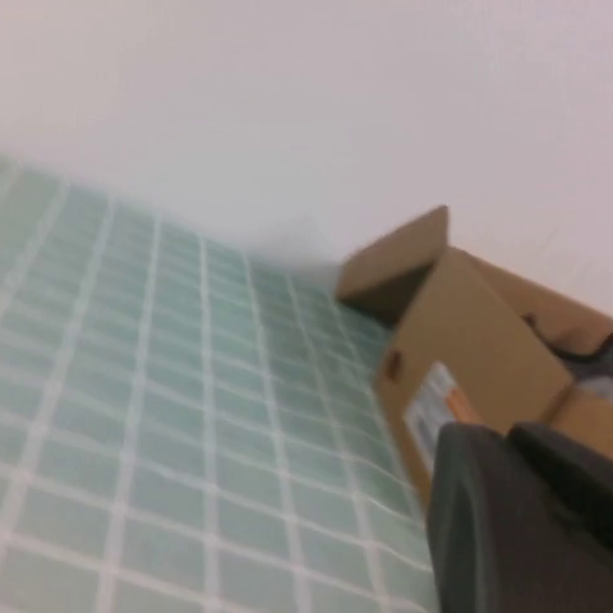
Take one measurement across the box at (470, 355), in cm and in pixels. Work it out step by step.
Physical size ≈ 18.1 cm
Endpoints: (377, 393), (589, 308)
Size in the image = √((589 - 377)² + (393 - 308)²) = 228 px
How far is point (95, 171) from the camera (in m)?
0.772
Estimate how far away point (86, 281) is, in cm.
59.8
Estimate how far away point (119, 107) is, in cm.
74.0
